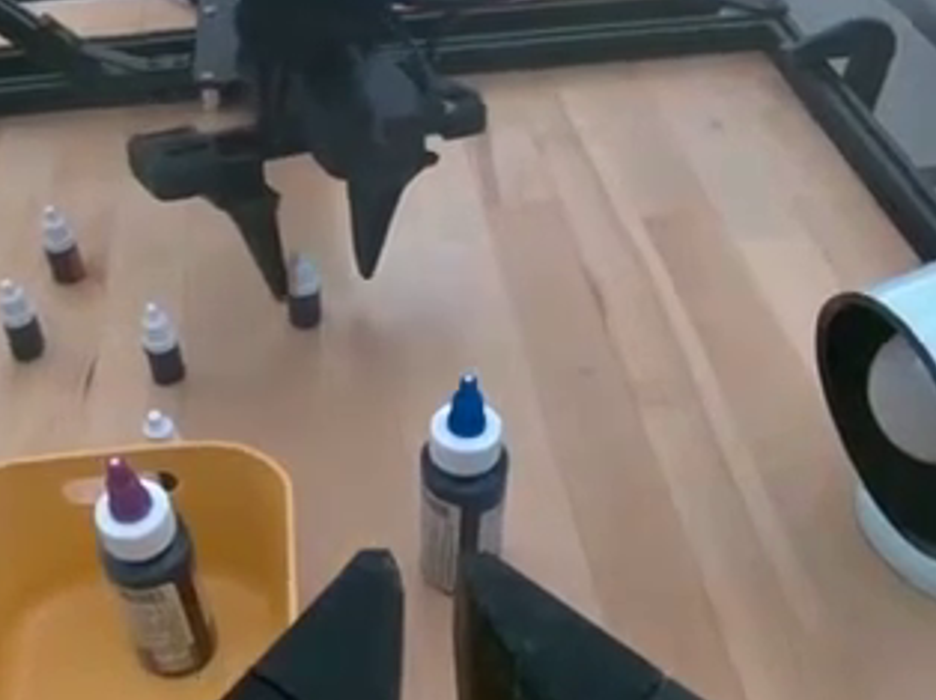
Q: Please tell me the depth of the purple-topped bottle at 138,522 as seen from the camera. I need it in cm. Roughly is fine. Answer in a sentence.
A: From the viewpoint of this photo, the purple-topped bottle at 138,522 is 35 centimeters away.
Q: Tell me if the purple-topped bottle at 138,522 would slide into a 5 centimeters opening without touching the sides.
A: Yes.
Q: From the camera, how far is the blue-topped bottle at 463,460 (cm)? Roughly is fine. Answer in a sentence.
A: By my estimate, the blue-topped bottle at 463,460 is 37 centimeters from the camera.
